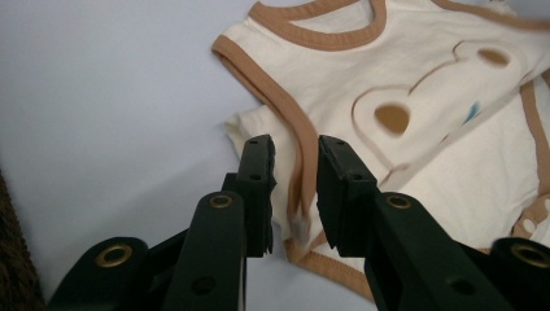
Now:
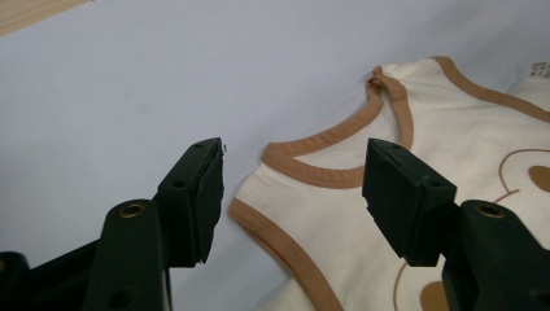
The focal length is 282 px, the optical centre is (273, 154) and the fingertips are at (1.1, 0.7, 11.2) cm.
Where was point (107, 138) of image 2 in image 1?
out of view
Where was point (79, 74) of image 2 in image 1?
out of view
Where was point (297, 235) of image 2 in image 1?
[274, 73]
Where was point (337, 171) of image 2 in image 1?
[316, 33]
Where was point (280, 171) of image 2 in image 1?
[265, 26]
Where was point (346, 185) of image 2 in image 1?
[321, 47]
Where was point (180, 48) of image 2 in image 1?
out of view
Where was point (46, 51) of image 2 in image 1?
out of view
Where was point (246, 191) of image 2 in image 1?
[232, 31]
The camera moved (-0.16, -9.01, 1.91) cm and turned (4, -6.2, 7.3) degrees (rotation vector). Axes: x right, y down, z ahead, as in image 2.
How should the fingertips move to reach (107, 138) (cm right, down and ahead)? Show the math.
Same point in image 1: out of view, so can't triangulate
Depth ≈ 20.1 cm
Right of the camera ≈ -12.0 cm
Down from the camera ≈ -1.2 cm
Offset = (right, down, depth) - fingertips = (-12.0, -1.2, 20.1) - (1.1, 0.7, 11.2) = (-13.1, -1.9, 8.9) cm
Between the fingers? no
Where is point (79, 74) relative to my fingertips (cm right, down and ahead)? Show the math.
Same point in image 1: out of view, so can't triangulate
Depth ≈ 22.6 cm
Right of the camera ≈ -15.7 cm
Down from the camera ≈ -6.5 cm
Offset = (right, down, depth) - fingertips = (-15.7, -6.5, 22.6) - (1.1, 0.7, 11.2) = (-16.8, -7.2, 11.4) cm
Between the fingers? no
